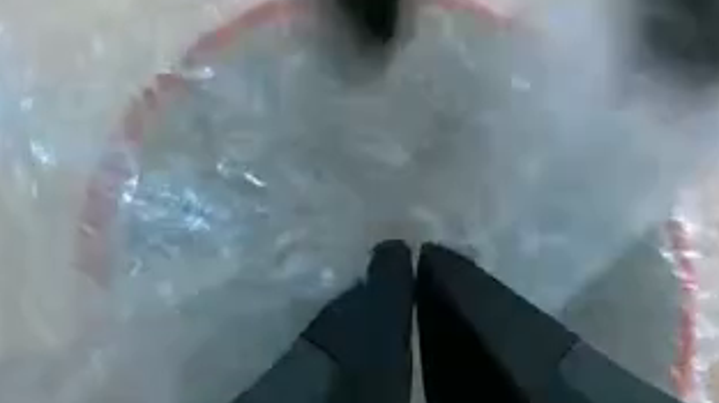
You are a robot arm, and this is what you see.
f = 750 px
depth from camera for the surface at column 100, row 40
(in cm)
Around 20.7 cm
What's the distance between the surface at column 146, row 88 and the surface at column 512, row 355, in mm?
Around 160 mm
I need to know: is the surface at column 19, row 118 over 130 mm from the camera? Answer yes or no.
Yes
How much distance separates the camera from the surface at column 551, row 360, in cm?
Around 7.1 cm
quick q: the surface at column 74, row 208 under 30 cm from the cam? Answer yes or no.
Yes
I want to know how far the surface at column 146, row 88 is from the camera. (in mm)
Around 206 mm
